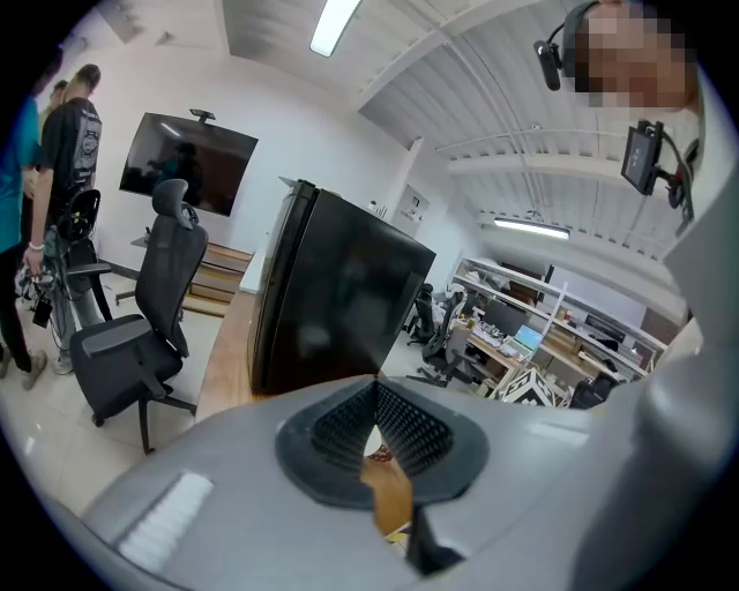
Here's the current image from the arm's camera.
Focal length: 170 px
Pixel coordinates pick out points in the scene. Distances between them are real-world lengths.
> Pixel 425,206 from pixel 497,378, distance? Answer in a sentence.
The estimated distance from pixel 497,378 to pixel 425,206 is 2.82 metres.
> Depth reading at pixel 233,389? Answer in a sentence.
The depth of pixel 233,389 is 0.32 metres.
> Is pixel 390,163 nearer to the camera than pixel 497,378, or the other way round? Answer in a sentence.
Comparing how far pixel 497,378 and pixel 390,163 are from the camera, the nearer is pixel 390,163.
